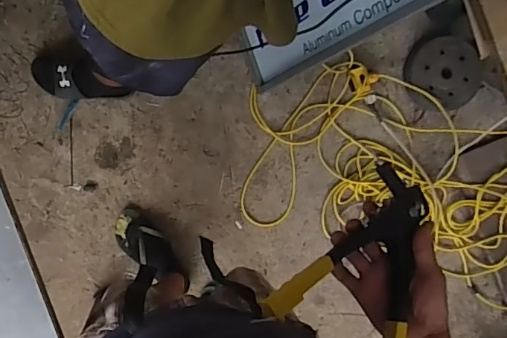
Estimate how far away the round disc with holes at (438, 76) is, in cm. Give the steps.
Endpoints: (402, 72), (483, 72)
Physical span ≈ 23.6 cm
Span in the image = 483 - 402 = 81 px
Focal length ≈ 470 px
Distance = focal length · physical span / span in the image = 470 · 23.6 / 81 = 136.9 cm
